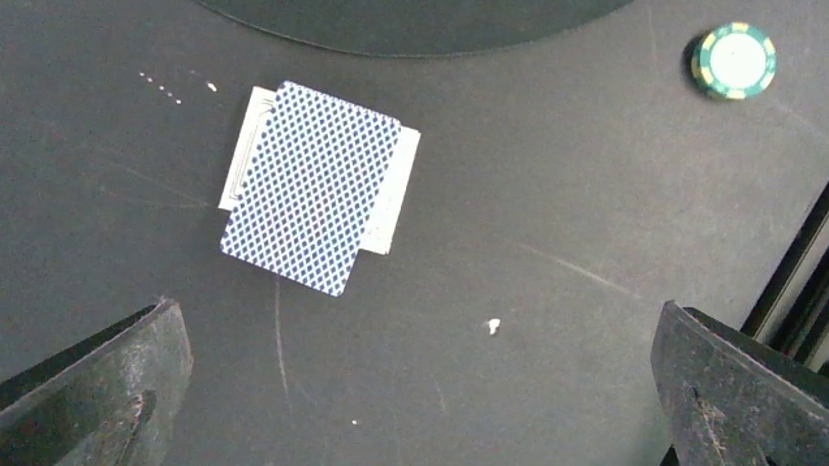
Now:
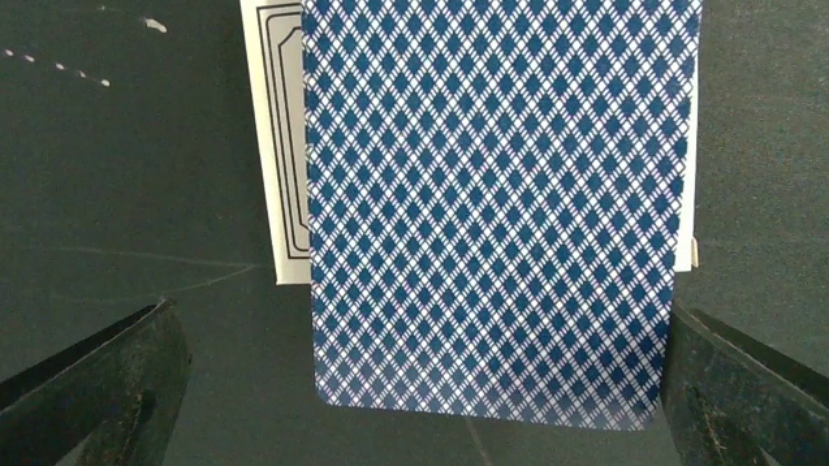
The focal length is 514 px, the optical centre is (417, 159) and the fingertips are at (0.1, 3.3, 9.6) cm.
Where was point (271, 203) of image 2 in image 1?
[229, 176]
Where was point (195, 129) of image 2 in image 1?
[209, 136]
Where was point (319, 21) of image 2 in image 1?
[275, 113]
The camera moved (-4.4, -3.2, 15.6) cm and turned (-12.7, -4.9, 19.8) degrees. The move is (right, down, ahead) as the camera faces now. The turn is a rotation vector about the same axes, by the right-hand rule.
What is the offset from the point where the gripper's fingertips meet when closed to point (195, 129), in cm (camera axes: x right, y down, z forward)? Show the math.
Same point in image 1: (209, 136)
Lens distortion: too large to triangulate
Depth ≈ 12.9 cm
Right of the camera = (x − centre x) × depth ÷ focal length = (195 − 417) × 12.9 ÷ 514 = -5.6 cm
Down from the camera = (y − centre y) × depth ÷ focal length = (129 − 159) × 12.9 ÷ 514 = -0.8 cm
Offset = (right, down, depth) − fingertips = (-5.6, -0.8, 12.9) − (0.1, 3.3, 9.6) = (-5.7, -4.1, 3.3) cm
Between the fingers? no
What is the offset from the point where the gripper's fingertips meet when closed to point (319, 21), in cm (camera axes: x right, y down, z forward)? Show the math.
Same point in image 1: (275, 113)
Lens distortion: small, but the shift is too small to rely on once the turn is undone
Depth ≈ 8.4 cm
Right of the camera = (x − centre x) × depth ÷ focal length = (319 − 417) × 8.4 ÷ 514 = -1.6 cm
Down from the camera = (y − centre y) × depth ÷ focal length = (21 − 159) × 8.4 ÷ 514 = -2.3 cm
Offset = (right, down, depth) − fingertips = (-1.6, -2.3, 8.4) − (0.1, 3.3, 9.6) = (-1.7, -5.6, -1.2) cm
Between the fingers? no
